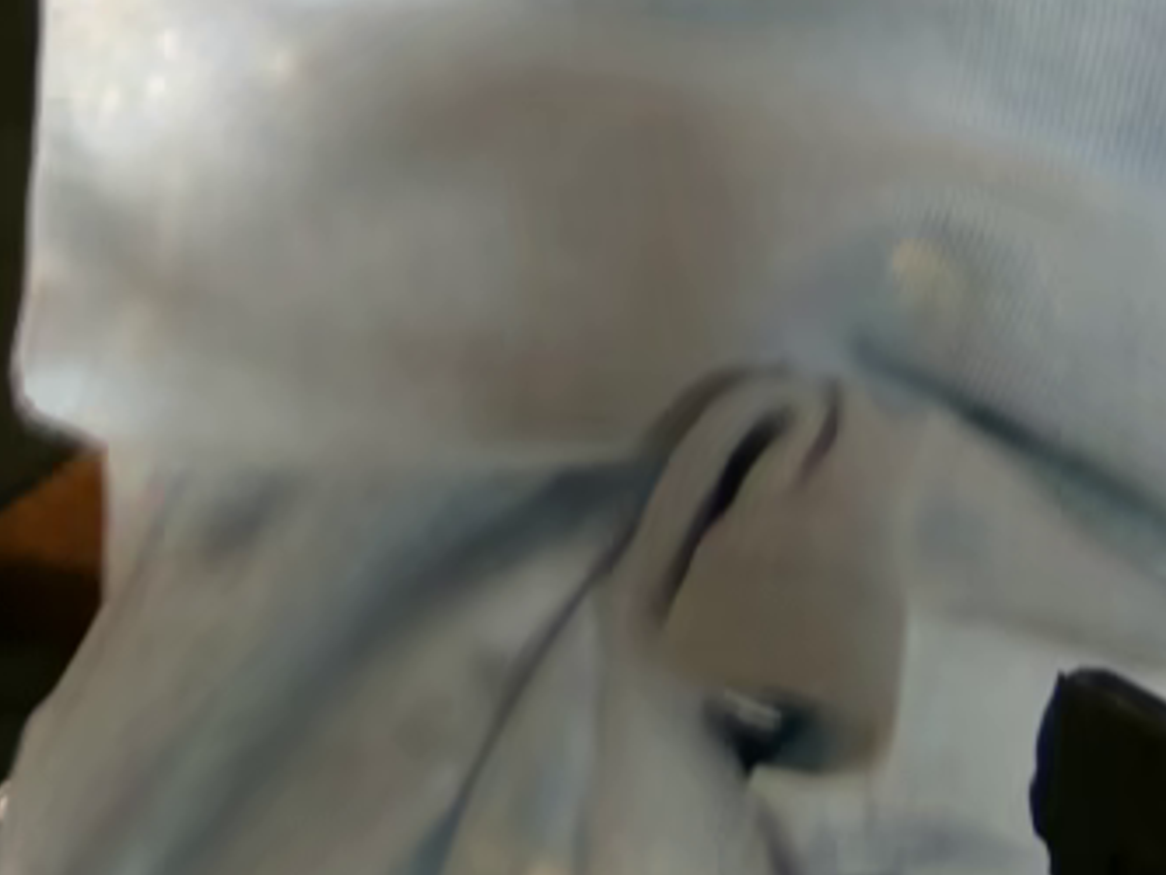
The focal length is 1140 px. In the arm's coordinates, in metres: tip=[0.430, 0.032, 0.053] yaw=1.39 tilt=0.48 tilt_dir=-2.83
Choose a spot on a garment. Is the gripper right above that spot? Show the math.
Garment: pixel (971, 47)
Where the gripper would land: (585, 572)
Gap right in the picture ≈ 0.043 m
Gap up in the picture ≈ 0.062 m
Picture right, in the arm's axes = (cos(yaw), sin(yaw)) = (cos(1.39), sin(1.39)) = (0.180, 0.984)
Picture up, in the arm's axes = (-sin(yaw), cos(yaw)) = (-0.984, 0.180)
Move = gap right × picture right + gap up × picture up = 0.043 × (0.180, 0.984) + 0.062 × (-0.984, 0.180) = (-0.053, 0.053) m
Target = tip + move = (0.430, 0.032) + (-0.053, 0.053) = (0.377, 0.085) m
Length of the move = √((-0.053)² + 0.053²) = 0.075 m
Lined up (within 0.02 m)? 0.075 ≥ 0.02, so no
